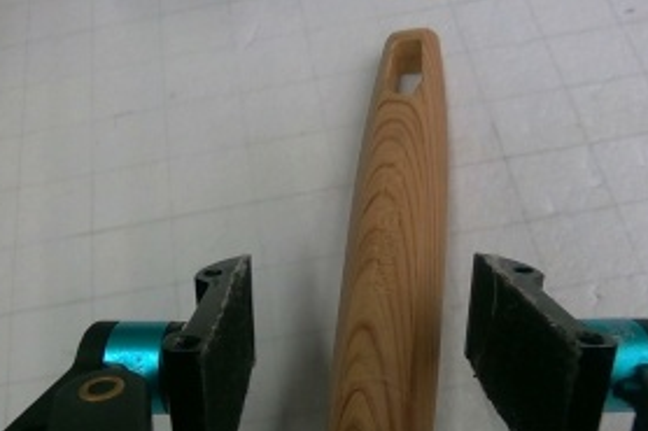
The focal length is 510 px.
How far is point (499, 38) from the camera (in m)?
0.156
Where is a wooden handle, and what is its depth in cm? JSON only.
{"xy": [388, 345], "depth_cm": 10.2}
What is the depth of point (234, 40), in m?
0.166
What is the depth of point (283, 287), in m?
0.134
